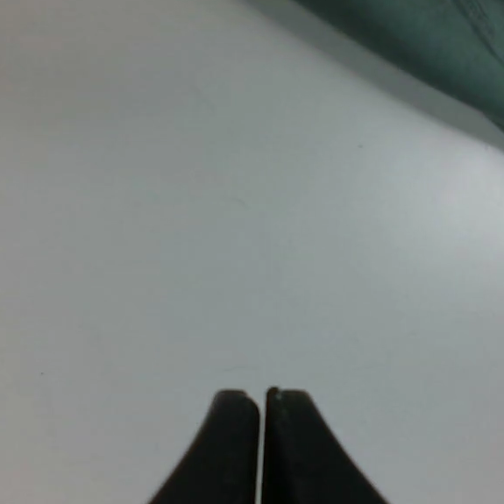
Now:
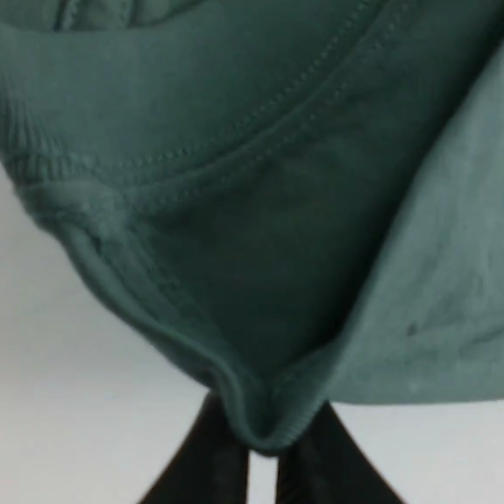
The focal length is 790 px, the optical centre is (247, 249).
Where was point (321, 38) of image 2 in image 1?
out of view
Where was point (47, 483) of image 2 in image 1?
out of view
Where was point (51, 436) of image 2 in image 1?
out of view
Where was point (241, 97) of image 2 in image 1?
out of view
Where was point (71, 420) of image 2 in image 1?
out of view
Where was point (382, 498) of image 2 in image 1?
on the gripper
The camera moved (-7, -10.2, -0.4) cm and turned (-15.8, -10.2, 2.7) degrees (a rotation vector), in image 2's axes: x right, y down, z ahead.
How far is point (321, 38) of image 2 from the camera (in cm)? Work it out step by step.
In image 1: out of view, so can't triangulate
Depth ≈ 17.6 cm
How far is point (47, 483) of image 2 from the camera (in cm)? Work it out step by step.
In image 1: out of view, so can't triangulate
Depth ≈ 16.5 cm
